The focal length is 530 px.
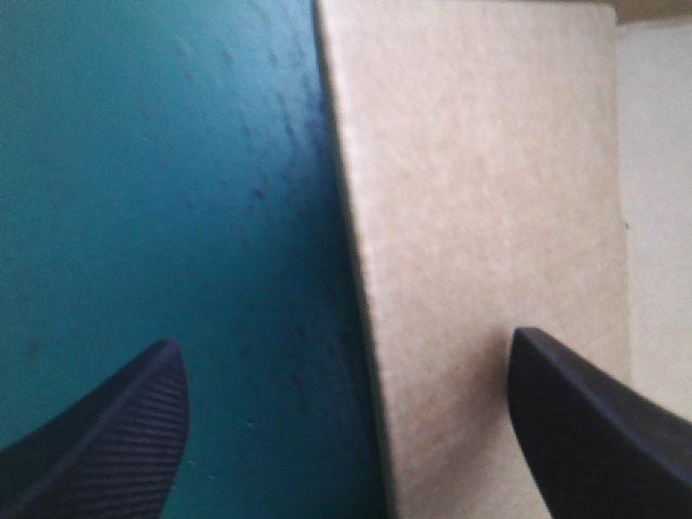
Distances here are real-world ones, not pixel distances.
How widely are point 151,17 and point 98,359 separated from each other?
0.132 meters

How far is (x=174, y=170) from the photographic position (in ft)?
0.659

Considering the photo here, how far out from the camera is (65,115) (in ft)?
0.644

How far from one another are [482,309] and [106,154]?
15.0 centimetres

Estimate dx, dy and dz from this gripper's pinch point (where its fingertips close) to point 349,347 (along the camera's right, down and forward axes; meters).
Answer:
(0.001, 0.015, 0.094)

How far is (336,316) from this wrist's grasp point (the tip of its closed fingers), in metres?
0.092

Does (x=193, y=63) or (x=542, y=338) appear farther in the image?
(x=193, y=63)

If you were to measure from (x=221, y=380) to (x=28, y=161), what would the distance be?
11.0 cm

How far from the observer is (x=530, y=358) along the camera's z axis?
106mm

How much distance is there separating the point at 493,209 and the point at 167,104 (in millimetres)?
130

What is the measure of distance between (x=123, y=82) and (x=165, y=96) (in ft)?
0.050

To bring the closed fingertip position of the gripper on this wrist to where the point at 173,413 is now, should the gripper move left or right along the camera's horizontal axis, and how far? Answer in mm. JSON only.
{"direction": "left", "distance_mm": 36}

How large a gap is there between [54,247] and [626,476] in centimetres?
20.0

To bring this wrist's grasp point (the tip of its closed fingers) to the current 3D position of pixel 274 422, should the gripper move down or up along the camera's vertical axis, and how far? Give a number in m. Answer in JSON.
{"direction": "down", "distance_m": 0.046}

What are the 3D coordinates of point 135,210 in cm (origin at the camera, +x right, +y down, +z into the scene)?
(-7.8, -0.8, 20.3)

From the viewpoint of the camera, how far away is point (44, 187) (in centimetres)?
20.1

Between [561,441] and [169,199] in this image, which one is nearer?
[561,441]

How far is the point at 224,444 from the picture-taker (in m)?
0.222

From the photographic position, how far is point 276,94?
197 mm

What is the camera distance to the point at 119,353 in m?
0.214

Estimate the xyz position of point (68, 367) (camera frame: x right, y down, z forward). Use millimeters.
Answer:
(-109, 54, 215)

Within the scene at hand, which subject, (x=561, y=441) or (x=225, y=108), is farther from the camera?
(x=225, y=108)

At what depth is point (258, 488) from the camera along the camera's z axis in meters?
0.226

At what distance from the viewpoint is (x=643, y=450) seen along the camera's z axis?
7.2 cm

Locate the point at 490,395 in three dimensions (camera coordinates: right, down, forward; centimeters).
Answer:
(3.4, 3.8, 12.5)
